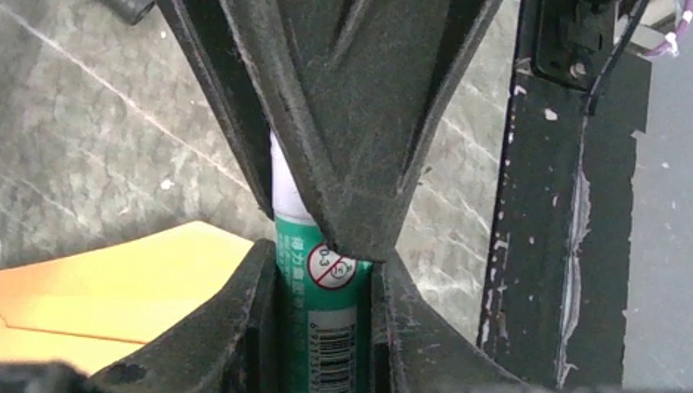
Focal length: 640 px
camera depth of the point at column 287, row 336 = 0.101 metres
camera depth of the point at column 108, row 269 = 0.371 metres
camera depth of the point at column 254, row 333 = 0.095 metres
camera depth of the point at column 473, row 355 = 0.083 metres
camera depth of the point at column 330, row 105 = 0.099 metres
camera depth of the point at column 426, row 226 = 0.441 metres
